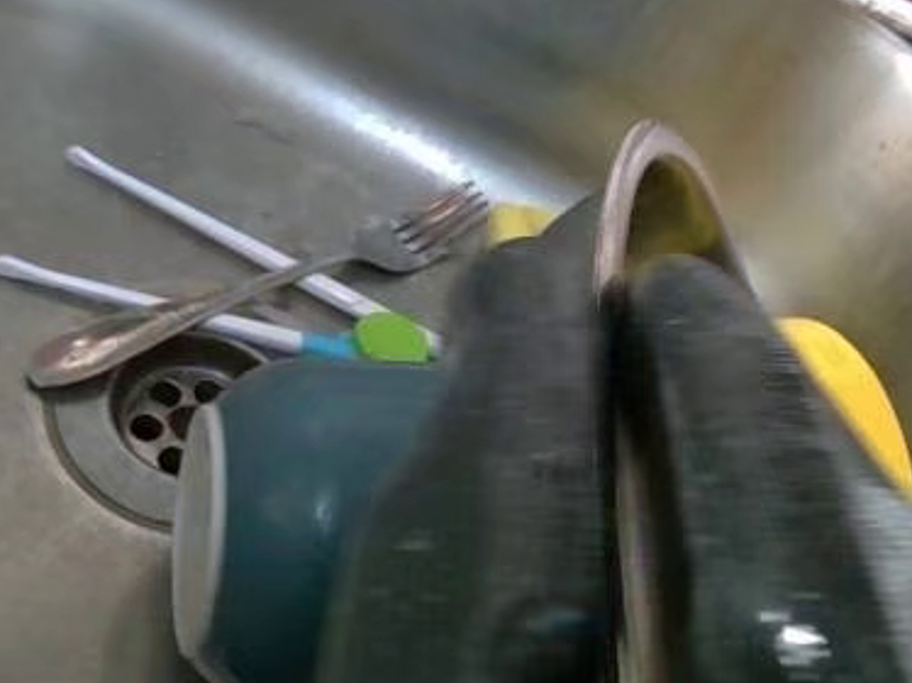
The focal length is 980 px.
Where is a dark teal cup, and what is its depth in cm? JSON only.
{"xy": [271, 520], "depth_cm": 19.9}
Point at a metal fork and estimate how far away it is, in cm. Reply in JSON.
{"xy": [249, 296], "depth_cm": 31.5}
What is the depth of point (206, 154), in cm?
35.5
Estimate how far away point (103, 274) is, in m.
0.302
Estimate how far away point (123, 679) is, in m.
0.226
